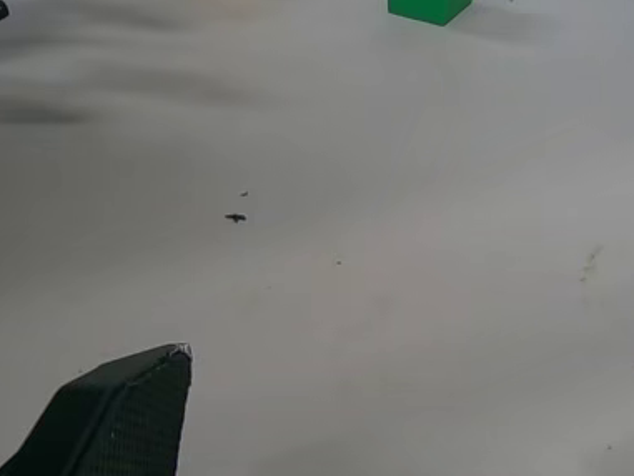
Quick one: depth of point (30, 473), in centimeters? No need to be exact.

Estimated at 6 cm.

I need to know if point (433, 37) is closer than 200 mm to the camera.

No.

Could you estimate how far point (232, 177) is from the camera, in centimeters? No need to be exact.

It's about 22 cm away.

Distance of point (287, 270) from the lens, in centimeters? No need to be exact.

I'd estimate 18 cm.

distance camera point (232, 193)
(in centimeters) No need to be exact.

The camera is 21 cm from point (232, 193).

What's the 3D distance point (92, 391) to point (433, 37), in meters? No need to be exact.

I get 0.25 m.

